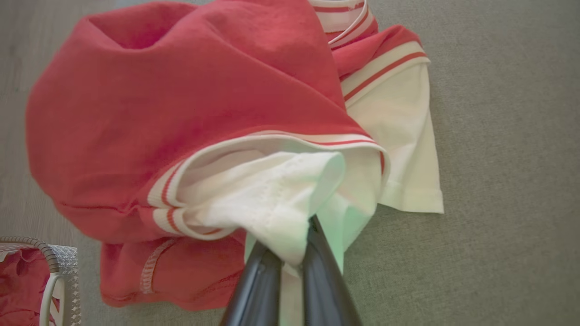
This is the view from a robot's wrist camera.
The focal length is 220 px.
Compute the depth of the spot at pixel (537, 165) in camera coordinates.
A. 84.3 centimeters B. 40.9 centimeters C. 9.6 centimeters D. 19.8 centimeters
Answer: D.
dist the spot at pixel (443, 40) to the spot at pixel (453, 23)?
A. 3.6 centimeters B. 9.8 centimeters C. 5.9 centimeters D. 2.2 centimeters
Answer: A.
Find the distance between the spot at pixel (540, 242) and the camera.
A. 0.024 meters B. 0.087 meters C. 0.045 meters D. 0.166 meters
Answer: D.
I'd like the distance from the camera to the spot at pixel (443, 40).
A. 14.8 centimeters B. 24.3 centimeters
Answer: B.
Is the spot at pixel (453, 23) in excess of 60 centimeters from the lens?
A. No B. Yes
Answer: A.
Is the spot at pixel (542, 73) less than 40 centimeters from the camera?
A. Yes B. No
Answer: A.
